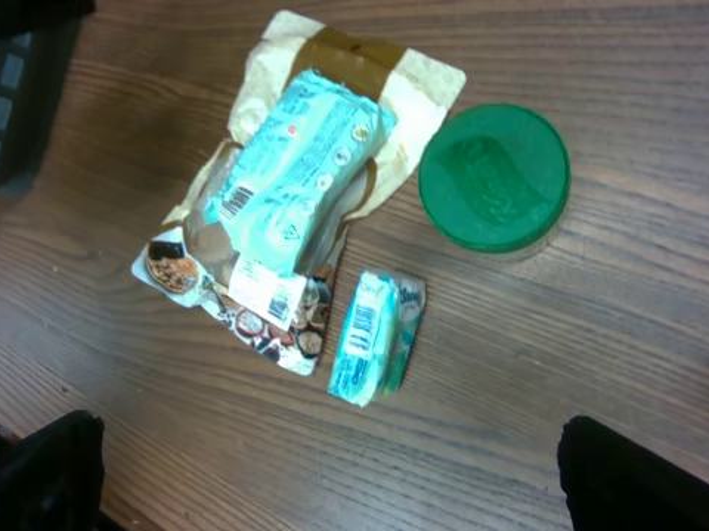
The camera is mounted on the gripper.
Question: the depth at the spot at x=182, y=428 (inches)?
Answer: 14.6 inches.

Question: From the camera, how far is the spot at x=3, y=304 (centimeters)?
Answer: 46.2 centimeters.

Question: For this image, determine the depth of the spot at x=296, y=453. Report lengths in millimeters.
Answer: 334 millimeters.

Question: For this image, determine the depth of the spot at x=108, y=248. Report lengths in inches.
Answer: 16.2 inches.

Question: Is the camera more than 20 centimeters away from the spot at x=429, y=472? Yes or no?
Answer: Yes.

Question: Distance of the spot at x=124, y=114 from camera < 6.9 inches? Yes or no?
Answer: No.

